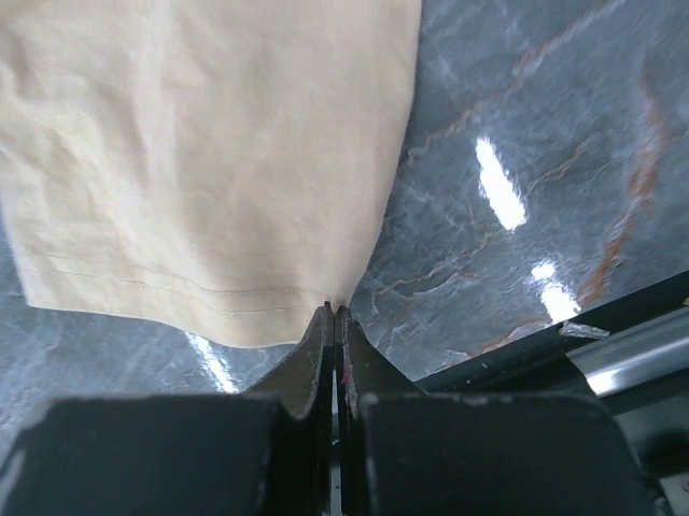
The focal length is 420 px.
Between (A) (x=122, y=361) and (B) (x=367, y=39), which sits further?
(A) (x=122, y=361)

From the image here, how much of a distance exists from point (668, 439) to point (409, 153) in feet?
0.443

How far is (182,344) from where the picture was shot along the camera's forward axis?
0.183 meters

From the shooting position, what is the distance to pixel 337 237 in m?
0.156

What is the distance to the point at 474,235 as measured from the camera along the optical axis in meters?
0.149

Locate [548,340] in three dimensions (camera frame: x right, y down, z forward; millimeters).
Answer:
(83, 33, 168)

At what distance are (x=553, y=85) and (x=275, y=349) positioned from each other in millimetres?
140

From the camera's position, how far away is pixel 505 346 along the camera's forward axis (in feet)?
0.547

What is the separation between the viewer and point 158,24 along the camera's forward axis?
15.1cm

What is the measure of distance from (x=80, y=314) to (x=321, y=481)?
174mm

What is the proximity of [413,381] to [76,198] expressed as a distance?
15.6 cm

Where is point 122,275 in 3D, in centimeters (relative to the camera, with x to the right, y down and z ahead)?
(-9.3, 0.7, 17.8)

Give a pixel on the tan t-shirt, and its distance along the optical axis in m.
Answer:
[206, 141], 0.155 m

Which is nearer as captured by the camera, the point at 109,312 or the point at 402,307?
the point at 402,307

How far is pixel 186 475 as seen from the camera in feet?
0.098

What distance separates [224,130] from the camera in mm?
154

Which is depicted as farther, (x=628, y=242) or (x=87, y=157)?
(x=87, y=157)

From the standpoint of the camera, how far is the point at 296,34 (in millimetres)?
143
